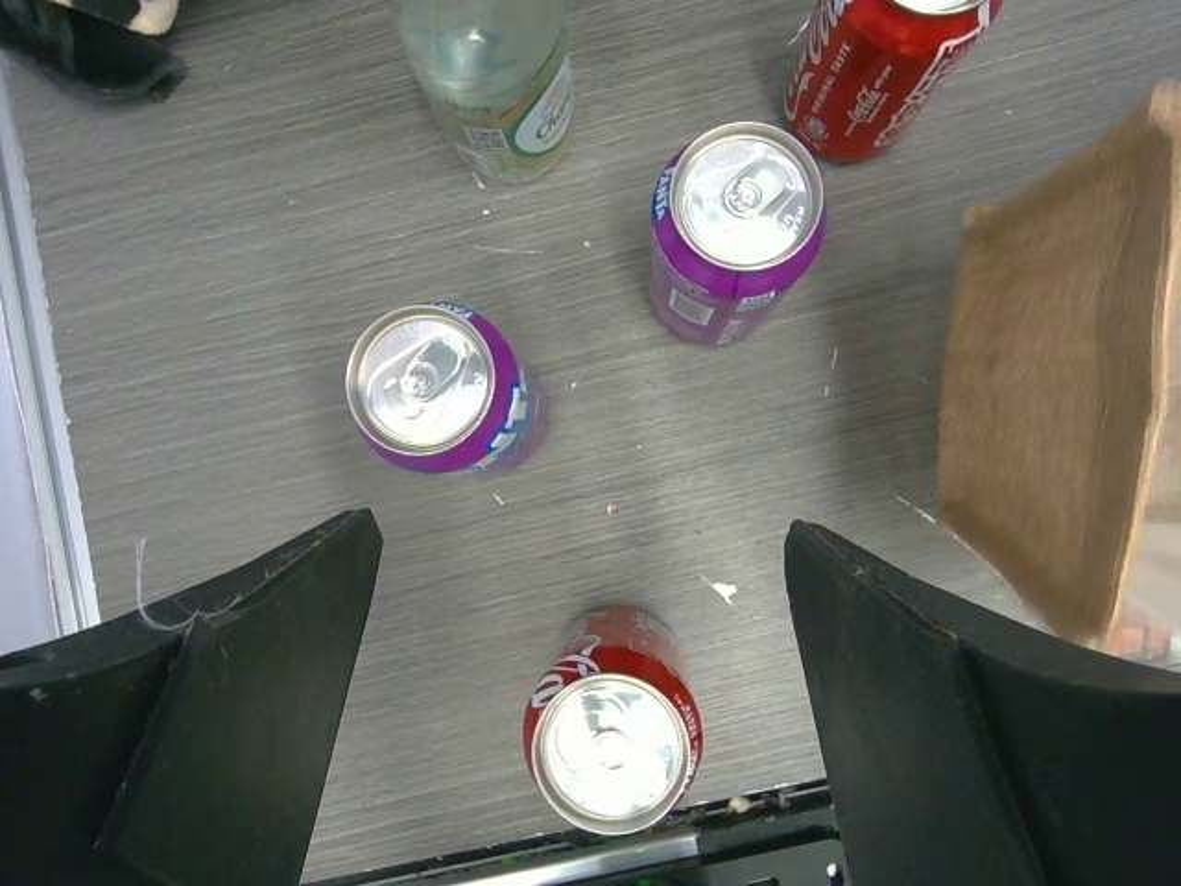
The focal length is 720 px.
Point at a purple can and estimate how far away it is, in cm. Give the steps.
Location: (443, 388)
Endpoints: (345, 393), (526, 383)
Apparent size = √((526 - 345)² + (393 - 383)²) = 181 px
Real size ≈ 6.5 cm
Distance from the camera = focal length · real size / apparent size = 720 · 6.5 / 181 = 25.9 cm
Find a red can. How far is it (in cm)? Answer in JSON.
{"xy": [619, 739], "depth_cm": 24.5}
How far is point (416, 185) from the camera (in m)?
0.38
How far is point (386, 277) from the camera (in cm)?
37.8
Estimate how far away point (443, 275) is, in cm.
37.7
